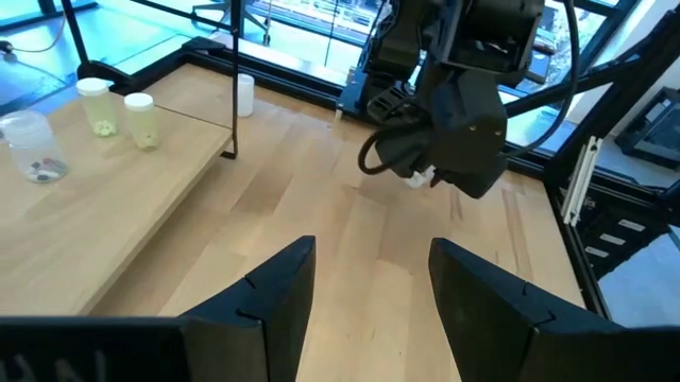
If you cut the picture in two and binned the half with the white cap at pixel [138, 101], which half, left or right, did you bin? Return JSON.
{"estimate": "left"}
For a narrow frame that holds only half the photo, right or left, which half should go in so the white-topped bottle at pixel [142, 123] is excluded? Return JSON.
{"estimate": "right"}
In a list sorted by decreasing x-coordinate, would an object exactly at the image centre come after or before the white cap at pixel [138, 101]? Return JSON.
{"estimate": "before"}
